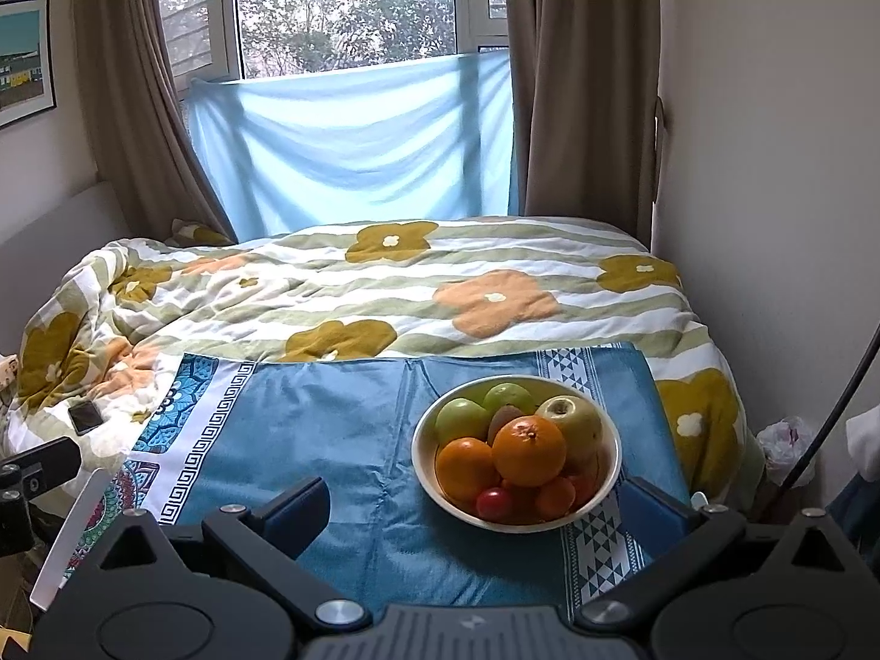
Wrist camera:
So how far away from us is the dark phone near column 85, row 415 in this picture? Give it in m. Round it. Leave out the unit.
0.80
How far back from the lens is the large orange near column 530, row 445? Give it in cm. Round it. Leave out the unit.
36
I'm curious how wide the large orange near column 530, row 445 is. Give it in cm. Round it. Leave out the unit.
6
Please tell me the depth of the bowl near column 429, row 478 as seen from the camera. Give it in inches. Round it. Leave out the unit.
16
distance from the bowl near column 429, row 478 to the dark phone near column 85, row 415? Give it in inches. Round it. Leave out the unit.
39
